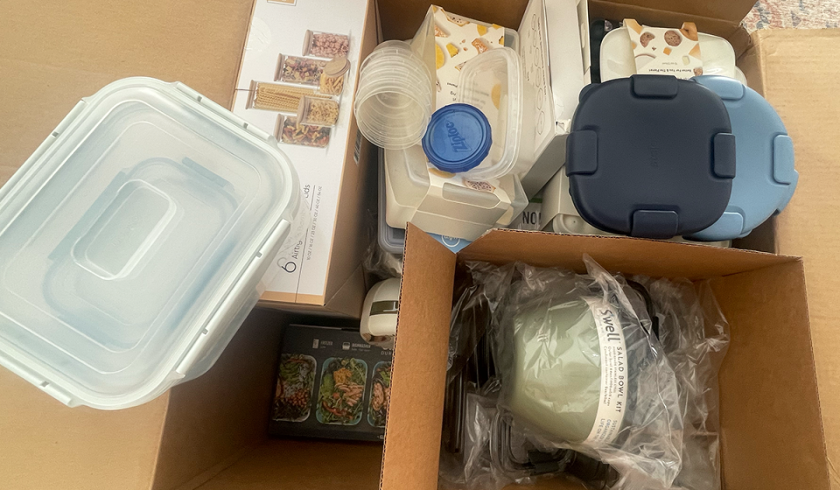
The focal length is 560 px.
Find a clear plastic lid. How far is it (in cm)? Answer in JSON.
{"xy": [497, 107], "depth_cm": 63.5}
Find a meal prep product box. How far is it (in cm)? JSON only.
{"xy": [331, 385], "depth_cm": 85.4}
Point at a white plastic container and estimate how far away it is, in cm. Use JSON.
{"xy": [626, 61], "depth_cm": 65.2}
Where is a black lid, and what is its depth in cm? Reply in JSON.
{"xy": [650, 156], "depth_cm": 55.2}
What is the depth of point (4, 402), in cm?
49.9
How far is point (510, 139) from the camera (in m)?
0.61
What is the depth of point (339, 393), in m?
0.85
